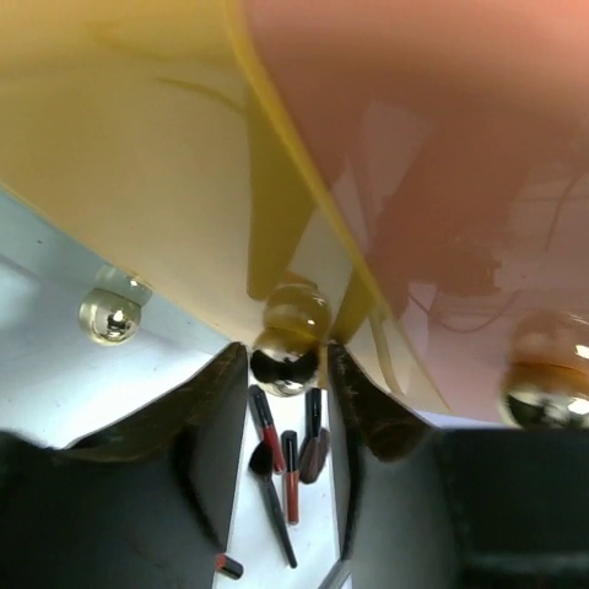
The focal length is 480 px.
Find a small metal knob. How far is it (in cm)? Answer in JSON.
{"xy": [109, 318], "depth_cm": 17.8}
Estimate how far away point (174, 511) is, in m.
0.069
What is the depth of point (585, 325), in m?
0.090
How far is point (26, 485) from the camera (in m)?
0.039
